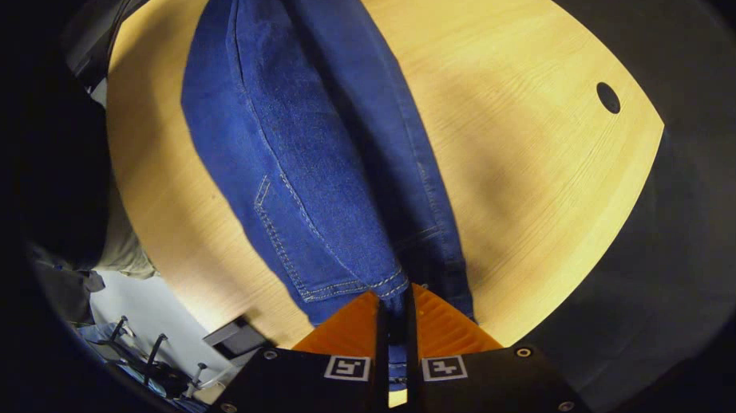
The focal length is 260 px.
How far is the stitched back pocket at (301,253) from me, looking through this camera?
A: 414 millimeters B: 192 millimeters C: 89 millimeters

B

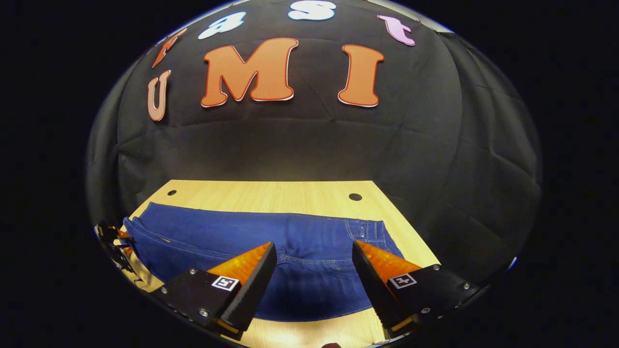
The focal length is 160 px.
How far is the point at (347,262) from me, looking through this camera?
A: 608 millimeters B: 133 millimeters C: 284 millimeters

C

